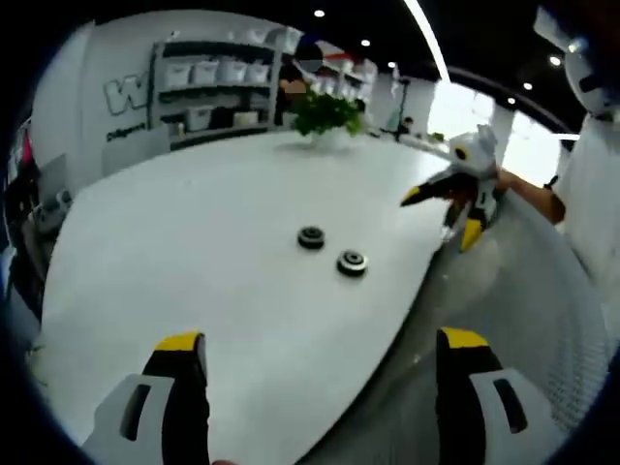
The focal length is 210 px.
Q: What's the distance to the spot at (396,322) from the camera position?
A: 0.23m
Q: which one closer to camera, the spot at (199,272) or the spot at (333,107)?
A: The spot at (199,272)
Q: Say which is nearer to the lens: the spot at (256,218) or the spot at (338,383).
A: The spot at (338,383)
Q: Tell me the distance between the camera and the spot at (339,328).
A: 0.21m
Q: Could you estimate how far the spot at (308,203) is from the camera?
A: 0.43m
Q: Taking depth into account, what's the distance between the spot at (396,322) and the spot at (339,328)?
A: 0.08m
